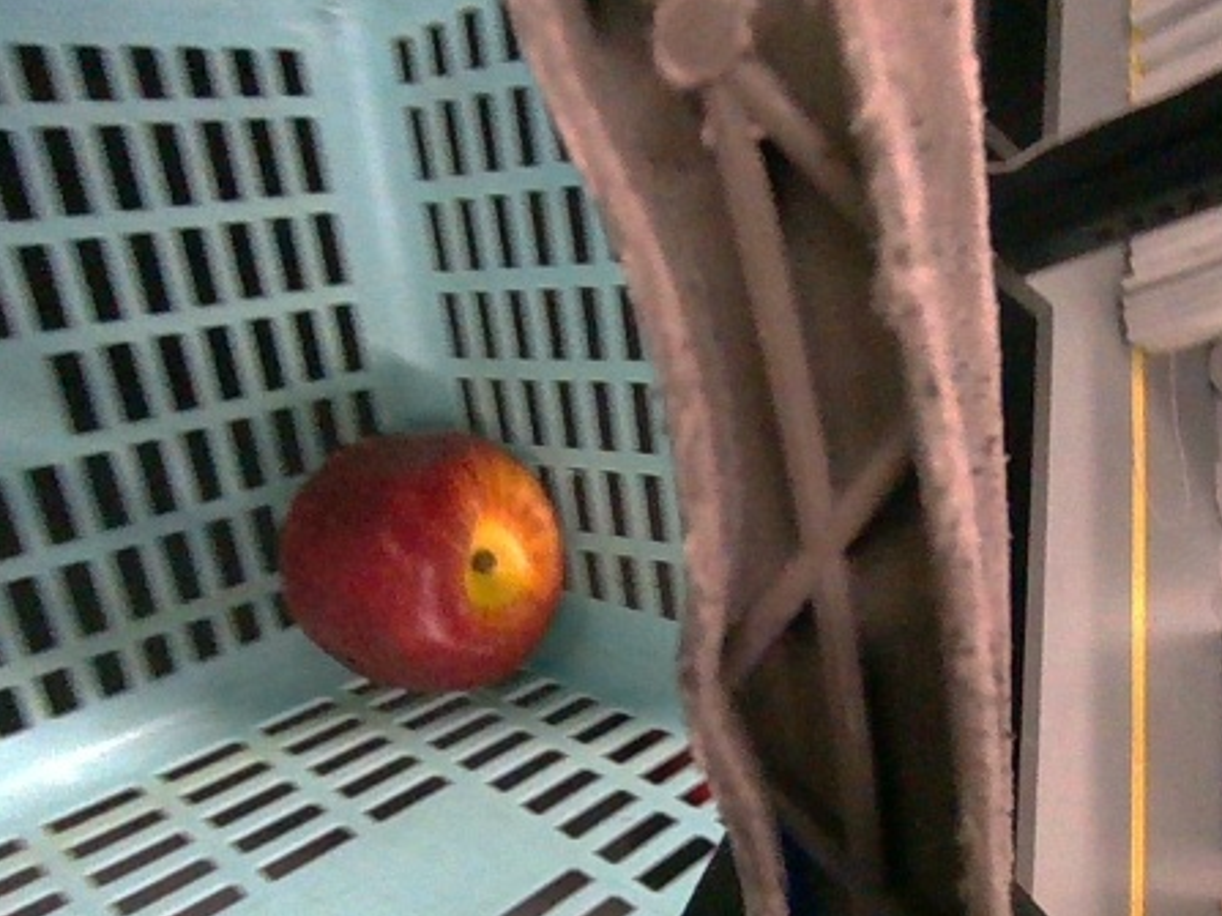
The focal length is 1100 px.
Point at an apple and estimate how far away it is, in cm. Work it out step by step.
Pixel: (422, 553)
Edge pixels: (280, 561), (561, 561)
Size in pixels = 561 - 280 = 281 px
Real size ≈ 7.6 cm
Distance from the camera = focal length × real size / size in pixels = 1100 × 7.6 / 281 = 29.8 cm
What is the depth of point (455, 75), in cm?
29.0
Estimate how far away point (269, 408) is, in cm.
31.3
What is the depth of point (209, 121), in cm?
28.5
